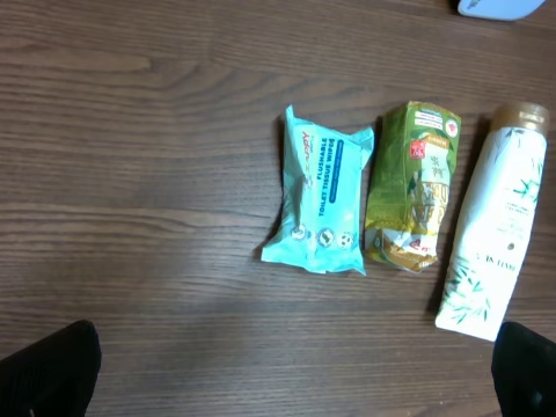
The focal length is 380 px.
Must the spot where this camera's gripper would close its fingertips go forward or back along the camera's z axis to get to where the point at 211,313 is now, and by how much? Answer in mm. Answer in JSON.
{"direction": "forward", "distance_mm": 195}

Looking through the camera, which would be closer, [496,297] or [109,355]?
[109,355]

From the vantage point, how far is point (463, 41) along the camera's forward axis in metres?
0.375

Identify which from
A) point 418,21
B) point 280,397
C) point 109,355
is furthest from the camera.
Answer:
point 418,21

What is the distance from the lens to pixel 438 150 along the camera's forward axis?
0.294 m

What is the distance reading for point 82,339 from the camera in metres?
0.088

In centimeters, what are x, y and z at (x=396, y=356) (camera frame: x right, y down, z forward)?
(10.1, 12.6, 31.6)

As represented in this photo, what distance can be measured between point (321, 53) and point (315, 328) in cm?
24.0

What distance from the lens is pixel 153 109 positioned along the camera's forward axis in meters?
0.301

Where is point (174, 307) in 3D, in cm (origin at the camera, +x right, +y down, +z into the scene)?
(-7.8, 7.5, 28.5)

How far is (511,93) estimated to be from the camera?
379 millimetres

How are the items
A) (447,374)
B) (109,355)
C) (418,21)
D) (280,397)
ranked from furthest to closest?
(418,21) > (447,374) > (280,397) > (109,355)

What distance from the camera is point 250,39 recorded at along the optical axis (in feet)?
1.069

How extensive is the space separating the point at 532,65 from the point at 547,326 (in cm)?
26.9

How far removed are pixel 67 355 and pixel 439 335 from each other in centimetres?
31.9

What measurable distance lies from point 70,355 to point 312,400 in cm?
25.7

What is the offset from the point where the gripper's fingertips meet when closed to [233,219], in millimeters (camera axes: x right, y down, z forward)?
(-37, -25, 208)

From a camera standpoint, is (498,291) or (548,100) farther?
(548,100)

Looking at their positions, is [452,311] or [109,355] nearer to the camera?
[109,355]

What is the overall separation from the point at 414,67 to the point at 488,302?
0.226 meters

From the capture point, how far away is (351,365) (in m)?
0.307

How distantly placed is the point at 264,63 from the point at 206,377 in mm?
260

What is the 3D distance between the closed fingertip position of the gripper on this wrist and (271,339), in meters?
0.213

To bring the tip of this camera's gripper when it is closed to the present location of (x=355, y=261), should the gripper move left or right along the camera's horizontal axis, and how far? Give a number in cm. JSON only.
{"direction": "right", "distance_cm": 5.8}

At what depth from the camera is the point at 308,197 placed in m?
0.284

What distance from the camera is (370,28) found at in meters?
0.353

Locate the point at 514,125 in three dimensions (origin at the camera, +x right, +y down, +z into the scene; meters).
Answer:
(0.212, -0.074, 0.327)
